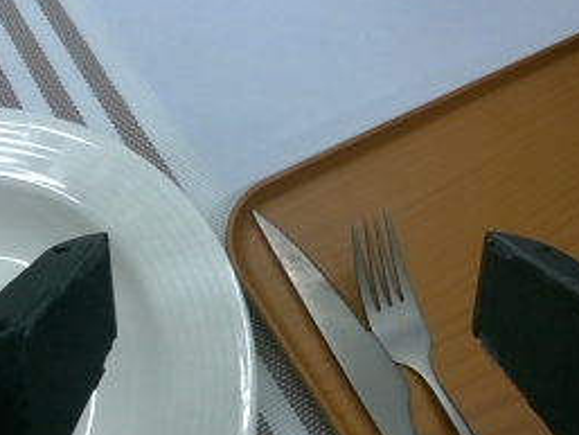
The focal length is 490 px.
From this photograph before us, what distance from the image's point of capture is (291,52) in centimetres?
28.5

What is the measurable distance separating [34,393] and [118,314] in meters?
0.120

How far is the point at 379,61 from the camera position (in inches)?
11.51

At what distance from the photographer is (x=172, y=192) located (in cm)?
18.4

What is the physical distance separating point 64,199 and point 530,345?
0.542 ft

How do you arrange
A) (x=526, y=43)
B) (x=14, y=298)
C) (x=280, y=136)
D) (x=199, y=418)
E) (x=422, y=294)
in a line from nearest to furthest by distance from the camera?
1. (x=14, y=298)
2. (x=199, y=418)
3. (x=422, y=294)
4. (x=280, y=136)
5. (x=526, y=43)

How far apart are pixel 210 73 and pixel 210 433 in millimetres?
189

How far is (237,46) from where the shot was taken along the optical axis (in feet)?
0.919

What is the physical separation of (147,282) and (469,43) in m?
0.252

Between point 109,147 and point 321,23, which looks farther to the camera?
point 321,23

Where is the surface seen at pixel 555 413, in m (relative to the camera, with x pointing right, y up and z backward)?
(0.042, -0.031, -0.079)

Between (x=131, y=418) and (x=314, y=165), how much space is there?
133mm

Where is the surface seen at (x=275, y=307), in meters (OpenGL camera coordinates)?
(-0.006, -0.037, -0.201)

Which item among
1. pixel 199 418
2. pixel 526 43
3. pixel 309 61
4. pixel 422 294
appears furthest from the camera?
pixel 526 43

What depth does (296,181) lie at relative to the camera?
0.230 metres

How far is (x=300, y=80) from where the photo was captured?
27.5 centimetres

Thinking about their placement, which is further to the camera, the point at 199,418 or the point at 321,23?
the point at 321,23

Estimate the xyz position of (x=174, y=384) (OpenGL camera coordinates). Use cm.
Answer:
(-3.8, -5.5, -15.8)

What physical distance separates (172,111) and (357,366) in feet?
0.502

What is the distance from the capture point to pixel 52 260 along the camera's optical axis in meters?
0.079

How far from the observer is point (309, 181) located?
0.234 metres

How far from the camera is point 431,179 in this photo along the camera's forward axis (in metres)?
0.250
